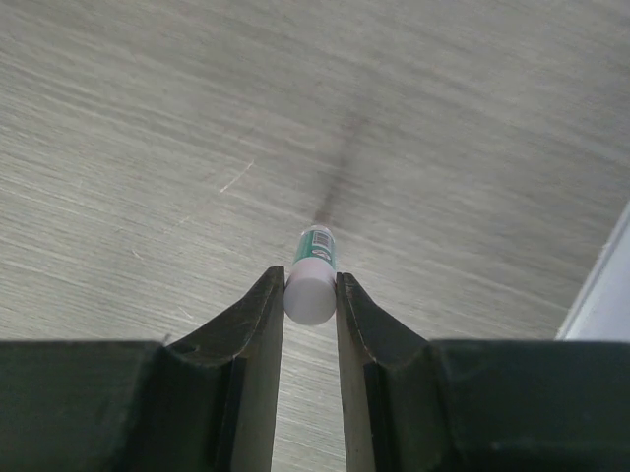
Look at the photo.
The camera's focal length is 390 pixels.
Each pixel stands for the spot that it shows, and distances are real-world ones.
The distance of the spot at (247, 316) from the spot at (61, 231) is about 201 mm.
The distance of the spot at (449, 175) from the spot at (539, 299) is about 106 mm.
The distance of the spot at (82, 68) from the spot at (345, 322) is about 219 mm.
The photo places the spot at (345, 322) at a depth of 106 mm.
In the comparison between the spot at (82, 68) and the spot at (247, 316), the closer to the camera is the spot at (247, 316).
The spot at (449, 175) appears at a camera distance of 237 mm.
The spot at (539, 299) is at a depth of 255 mm.
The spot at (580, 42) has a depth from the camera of 223 mm.
